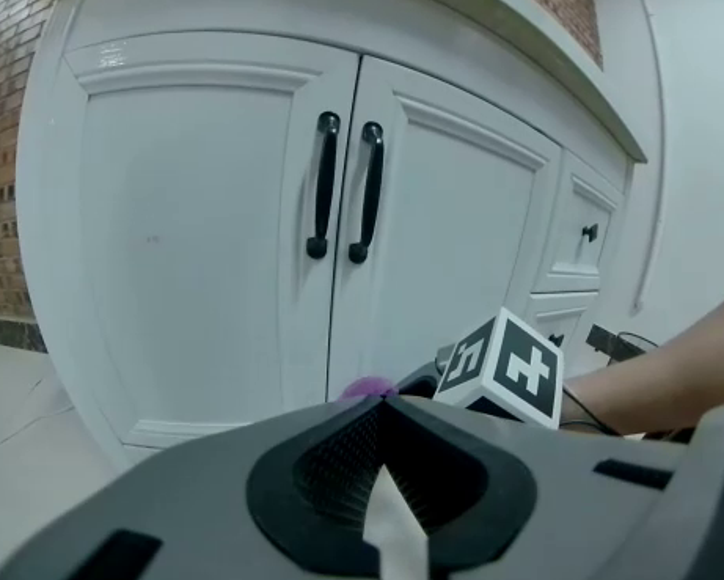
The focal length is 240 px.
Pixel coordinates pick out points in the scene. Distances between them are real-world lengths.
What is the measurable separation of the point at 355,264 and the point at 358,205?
0.177 ft

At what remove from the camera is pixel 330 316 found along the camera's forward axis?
0.770ft

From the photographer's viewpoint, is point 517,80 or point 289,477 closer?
point 289,477

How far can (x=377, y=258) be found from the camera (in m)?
0.223

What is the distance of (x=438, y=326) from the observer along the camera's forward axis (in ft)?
0.915

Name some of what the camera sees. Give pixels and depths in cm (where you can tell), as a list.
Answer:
- cloth (366, 389)
- cabinet doors (208, 200): 16.9 cm

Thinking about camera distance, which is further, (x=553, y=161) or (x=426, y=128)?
(x=553, y=161)

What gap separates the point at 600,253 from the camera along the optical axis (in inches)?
13.95

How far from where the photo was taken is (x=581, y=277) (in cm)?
34.7

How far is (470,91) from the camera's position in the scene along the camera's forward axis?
0.183 m

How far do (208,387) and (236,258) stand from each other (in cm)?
14.8

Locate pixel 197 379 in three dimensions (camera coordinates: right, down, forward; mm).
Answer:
(-175, 95, 219)

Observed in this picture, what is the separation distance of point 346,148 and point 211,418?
325mm

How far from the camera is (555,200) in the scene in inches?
10.18

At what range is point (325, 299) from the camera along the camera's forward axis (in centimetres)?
22.4

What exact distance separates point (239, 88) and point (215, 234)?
120 mm

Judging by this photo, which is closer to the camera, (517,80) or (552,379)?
(552,379)

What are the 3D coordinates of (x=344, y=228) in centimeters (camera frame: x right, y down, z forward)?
(-1.5, -5.4, 20.4)
